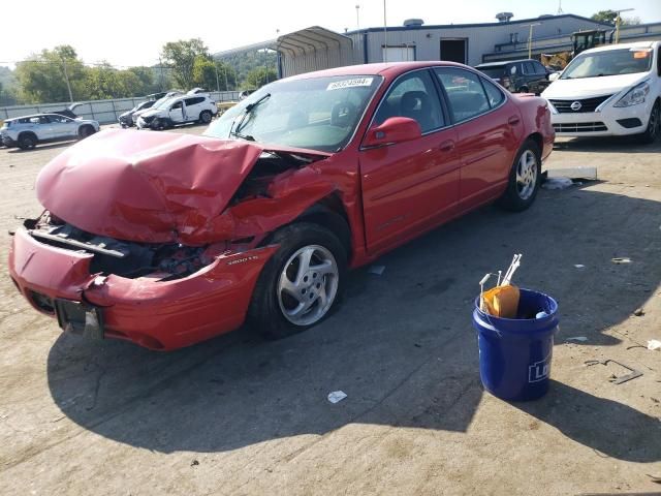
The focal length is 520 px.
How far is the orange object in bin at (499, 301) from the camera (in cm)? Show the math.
Edge pixels: (482, 301), (519, 301)
Real size ≈ 18.6 cm
Size in pixels = 519 − 482 = 37 px
Depth = focal length × real size ÷ size in pixels = 520 × 18.6 ÷ 37 = 261.4 cm
